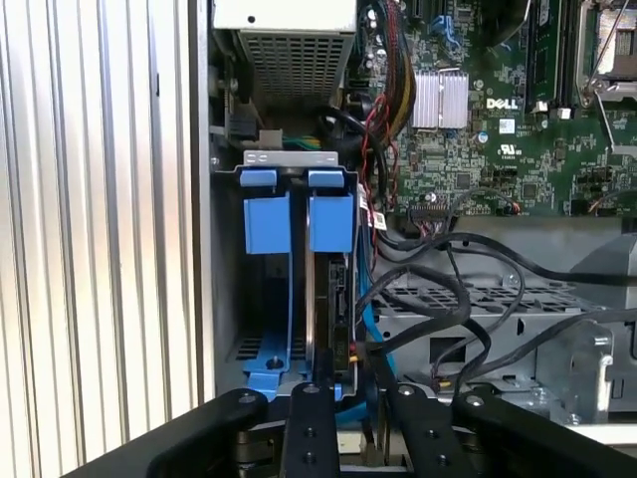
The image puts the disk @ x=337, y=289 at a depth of 19.5 cm.
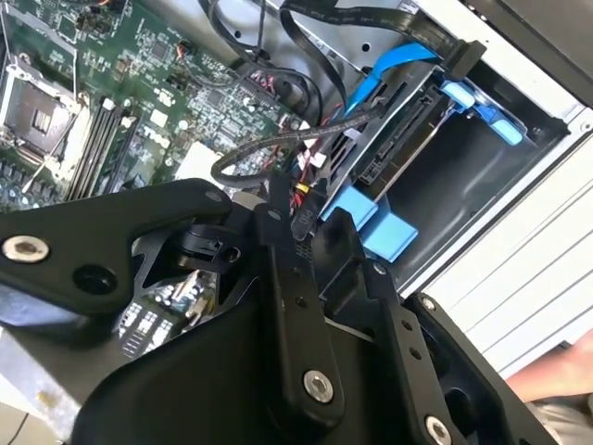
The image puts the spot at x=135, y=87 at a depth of 32.9 cm.
